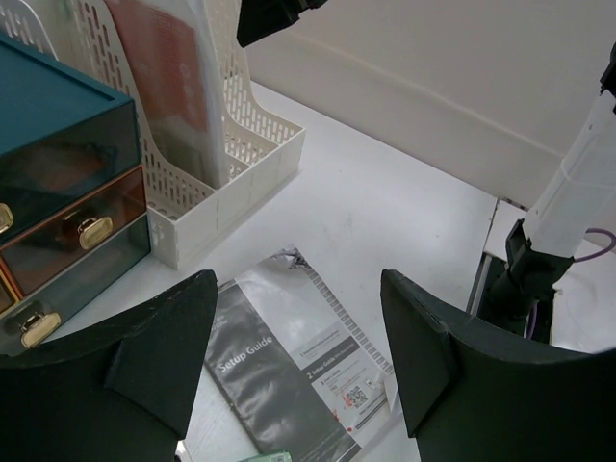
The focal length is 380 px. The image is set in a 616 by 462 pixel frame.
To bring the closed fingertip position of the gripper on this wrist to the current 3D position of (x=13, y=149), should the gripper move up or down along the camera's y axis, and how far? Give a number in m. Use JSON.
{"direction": "up", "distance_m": 0.081}

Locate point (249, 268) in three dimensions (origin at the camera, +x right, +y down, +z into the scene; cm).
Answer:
(-8.8, 4.6, 54.6)

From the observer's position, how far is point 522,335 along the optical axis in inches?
21.91

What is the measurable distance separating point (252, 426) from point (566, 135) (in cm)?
72.2

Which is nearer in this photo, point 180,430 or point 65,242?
point 180,430

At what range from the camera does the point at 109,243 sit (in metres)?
0.430

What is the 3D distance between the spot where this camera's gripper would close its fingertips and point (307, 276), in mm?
368

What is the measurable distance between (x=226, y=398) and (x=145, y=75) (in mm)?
399

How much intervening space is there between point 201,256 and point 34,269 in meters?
0.219

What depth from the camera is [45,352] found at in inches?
2.75

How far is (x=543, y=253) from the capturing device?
48.0 centimetres

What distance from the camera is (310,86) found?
2.933 feet

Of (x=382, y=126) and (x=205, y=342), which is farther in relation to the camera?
(x=382, y=126)

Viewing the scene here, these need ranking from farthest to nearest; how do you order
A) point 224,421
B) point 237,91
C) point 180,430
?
point 237,91 > point 224,421 > point 180,430

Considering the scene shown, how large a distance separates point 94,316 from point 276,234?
27.5 centimetres

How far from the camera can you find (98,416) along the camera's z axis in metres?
0.068

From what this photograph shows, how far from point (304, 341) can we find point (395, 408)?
0.428ft

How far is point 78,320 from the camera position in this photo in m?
0.437

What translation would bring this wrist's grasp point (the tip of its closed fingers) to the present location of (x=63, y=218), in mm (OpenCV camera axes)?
(-228, -33, 202)

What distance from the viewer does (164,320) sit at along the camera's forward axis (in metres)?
0.097

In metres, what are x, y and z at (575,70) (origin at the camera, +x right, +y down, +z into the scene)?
(0.448, -0.280, 0.631)

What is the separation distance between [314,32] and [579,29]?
49.1cm

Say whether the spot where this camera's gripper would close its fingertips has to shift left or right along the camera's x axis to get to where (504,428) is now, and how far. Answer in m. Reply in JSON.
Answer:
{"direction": "right", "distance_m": 0.037}

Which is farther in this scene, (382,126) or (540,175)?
(382,126)

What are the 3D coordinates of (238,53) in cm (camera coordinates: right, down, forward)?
(-12.6, -31.7, 64.8)

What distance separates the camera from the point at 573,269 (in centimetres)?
69.4

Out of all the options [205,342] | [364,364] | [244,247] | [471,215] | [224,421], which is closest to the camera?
[205,342]
